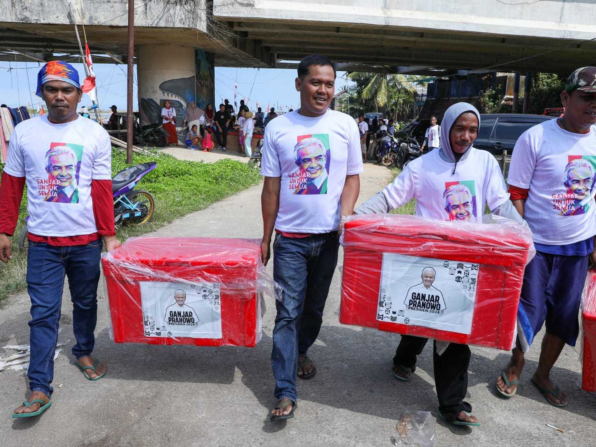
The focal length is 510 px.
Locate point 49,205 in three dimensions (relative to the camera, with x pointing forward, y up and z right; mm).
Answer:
(2907, 104, -1412)

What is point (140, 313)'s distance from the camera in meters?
3.00

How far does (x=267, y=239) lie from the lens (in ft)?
9.86

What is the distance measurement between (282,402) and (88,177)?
1696 millimetres

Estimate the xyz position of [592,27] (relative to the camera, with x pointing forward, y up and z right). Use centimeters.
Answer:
(1668, 642, 963)

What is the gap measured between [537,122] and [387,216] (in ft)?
30.7

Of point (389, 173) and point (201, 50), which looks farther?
point (201, 50)

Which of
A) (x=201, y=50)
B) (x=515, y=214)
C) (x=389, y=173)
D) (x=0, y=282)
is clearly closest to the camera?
(x=515, y=214)

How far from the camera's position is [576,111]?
291cm

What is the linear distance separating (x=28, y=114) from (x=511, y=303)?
375 inches

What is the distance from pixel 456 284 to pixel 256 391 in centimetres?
140

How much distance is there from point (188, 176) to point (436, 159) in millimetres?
9442

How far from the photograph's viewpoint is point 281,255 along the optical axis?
2.95 meters

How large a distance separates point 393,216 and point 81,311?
2.00m

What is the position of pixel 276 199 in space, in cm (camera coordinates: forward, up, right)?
(296, 14, -12)

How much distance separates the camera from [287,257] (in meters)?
2.93

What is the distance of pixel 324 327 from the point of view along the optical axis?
419cm

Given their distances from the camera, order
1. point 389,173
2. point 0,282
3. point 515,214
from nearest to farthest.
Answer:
point 515,214 → point 0,282 → point 389,173

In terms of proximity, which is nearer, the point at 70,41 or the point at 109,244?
the point at 109,244

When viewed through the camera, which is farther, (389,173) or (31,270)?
(389,173)

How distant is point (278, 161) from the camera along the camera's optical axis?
114 inches

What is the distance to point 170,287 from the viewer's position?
2.94m

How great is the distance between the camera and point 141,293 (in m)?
2.96
